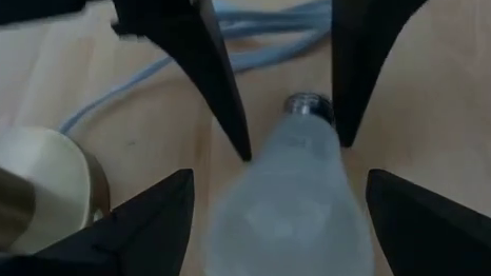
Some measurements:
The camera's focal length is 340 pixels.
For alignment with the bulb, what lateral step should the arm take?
right: 0.004 m
